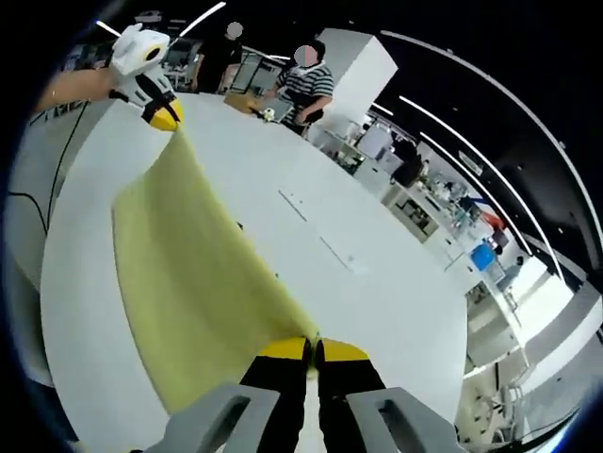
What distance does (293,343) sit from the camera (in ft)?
0.320

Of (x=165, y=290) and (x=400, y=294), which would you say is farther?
(x=400, y=294)

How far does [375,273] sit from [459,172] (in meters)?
5.735

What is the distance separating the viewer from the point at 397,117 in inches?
173.56

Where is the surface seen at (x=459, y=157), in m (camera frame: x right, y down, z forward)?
(4.132, -2.409, 3.985)

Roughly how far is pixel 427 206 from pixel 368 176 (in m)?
0.800

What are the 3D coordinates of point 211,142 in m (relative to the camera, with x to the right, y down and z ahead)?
(-0.325, -0.337, 0.545)

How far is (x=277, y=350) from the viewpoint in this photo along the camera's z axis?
0.088 metres

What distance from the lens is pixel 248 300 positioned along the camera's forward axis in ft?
0.435

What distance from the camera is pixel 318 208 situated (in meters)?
0.565

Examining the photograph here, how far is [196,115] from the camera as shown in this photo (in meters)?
0.684

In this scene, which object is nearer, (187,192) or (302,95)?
(187,192)

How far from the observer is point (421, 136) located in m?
4.395

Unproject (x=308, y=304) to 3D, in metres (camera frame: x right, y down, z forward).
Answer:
(-0.001, 0.097, 0.314)

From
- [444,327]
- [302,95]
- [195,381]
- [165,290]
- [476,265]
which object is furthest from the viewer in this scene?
[476,265]

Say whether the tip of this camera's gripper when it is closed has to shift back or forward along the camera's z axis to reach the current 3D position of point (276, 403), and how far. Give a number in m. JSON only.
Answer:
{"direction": "back", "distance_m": 0.078}

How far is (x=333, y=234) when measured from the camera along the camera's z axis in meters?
0.499

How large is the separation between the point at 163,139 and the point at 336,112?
2.745 meters

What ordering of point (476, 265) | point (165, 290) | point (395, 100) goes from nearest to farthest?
1. point (165, 290)
2. point (476, 265)
3. point (395, 100)

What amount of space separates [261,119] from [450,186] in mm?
5358

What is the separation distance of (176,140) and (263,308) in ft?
0.758

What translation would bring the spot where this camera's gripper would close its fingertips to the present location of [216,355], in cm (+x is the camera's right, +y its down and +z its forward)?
(-8.7, 3.5, 0.5)

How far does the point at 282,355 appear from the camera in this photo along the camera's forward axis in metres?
0.084

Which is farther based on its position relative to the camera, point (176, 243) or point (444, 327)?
point (444, 327)

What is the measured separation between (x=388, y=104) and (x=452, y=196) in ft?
10.225

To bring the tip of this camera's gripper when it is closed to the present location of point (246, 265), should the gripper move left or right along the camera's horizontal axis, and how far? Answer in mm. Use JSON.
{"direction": "left", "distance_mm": 56}

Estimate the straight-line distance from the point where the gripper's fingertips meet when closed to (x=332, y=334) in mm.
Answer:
187
